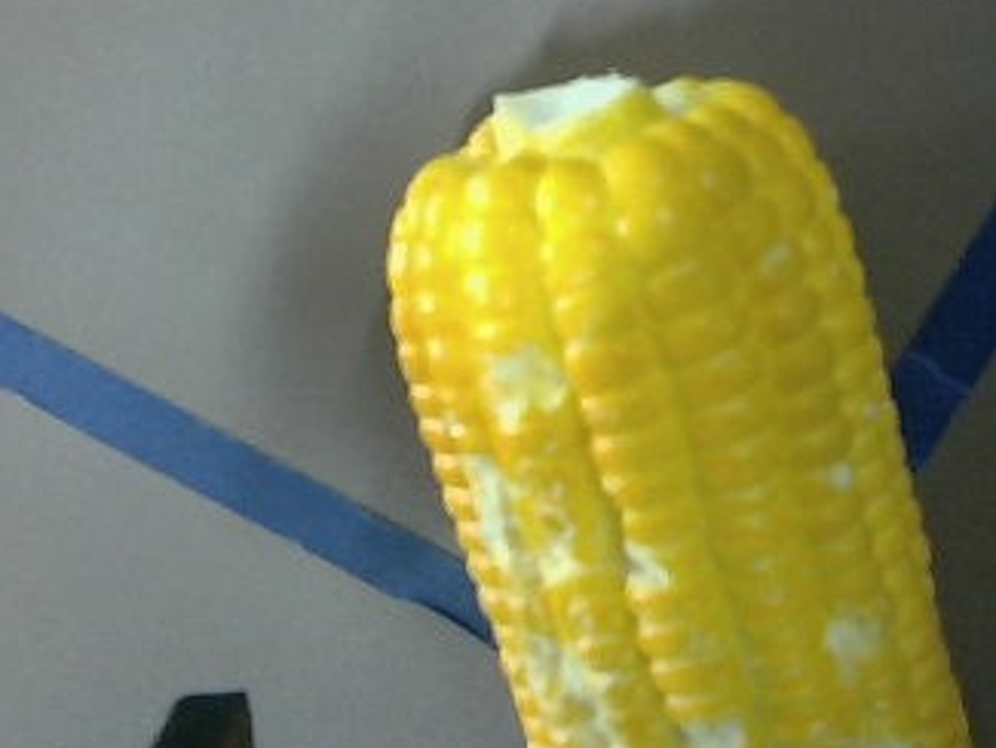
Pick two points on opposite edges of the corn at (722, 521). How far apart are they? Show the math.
Real size ≈ 4.6 cm
Edge pixels: (477, 579), (909, 478)
Size in pixels = √((909 − 477)² + (579 − 478)²) = 444 px
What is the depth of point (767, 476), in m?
0.133
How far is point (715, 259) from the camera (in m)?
0.131
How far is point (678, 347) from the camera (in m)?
0.130
